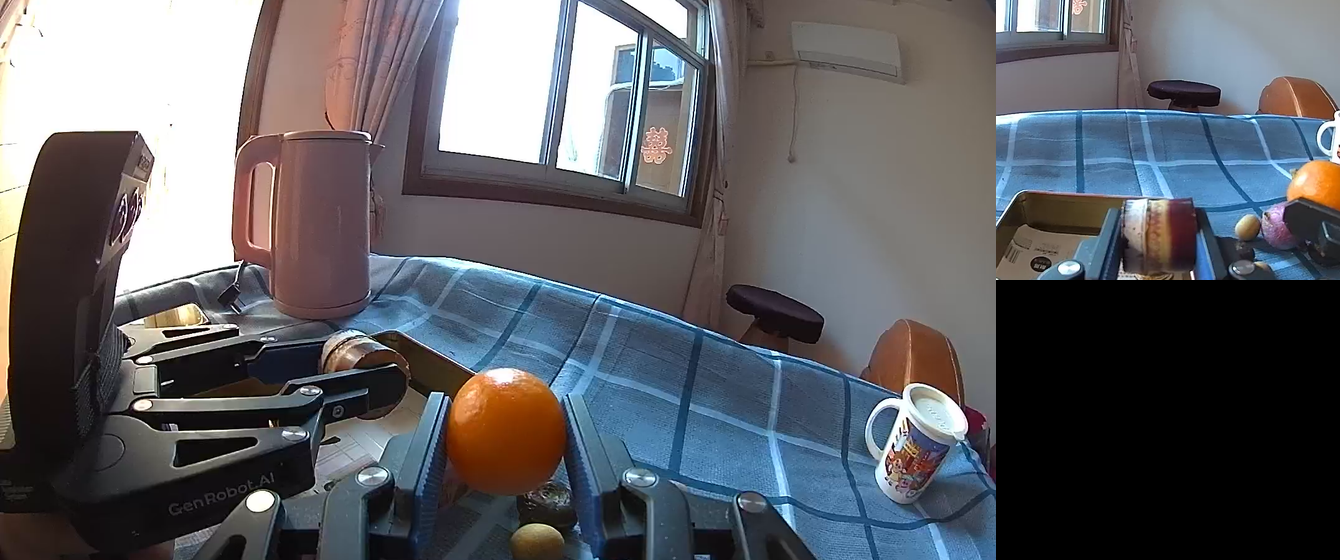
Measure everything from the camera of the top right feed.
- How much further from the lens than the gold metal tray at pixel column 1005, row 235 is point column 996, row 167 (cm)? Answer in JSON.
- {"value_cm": 13.1}
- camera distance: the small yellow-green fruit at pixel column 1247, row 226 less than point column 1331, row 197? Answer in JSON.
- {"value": false}
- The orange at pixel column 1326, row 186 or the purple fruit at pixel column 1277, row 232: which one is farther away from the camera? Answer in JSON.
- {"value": "purple fruit"}
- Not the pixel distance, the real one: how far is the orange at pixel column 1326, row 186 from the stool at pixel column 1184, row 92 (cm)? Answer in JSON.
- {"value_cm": 200.5}
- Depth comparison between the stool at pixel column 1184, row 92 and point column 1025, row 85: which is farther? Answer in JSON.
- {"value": "stool at pixel column 1184, row 92"}
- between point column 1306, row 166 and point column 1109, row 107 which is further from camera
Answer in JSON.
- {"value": "point column 1109, row 107"}
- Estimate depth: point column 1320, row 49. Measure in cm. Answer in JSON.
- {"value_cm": 216.7}
